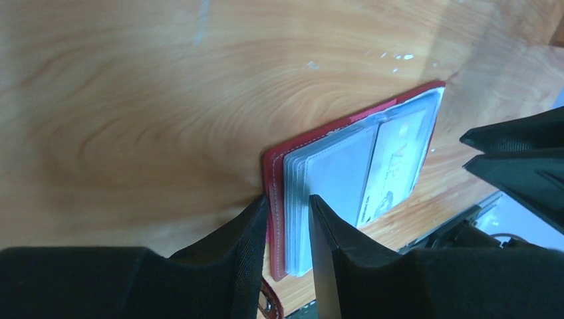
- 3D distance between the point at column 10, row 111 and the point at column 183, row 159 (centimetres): 5.1
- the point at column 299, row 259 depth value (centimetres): 17.8
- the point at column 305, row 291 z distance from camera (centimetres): 23.9
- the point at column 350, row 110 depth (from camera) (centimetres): 16.4
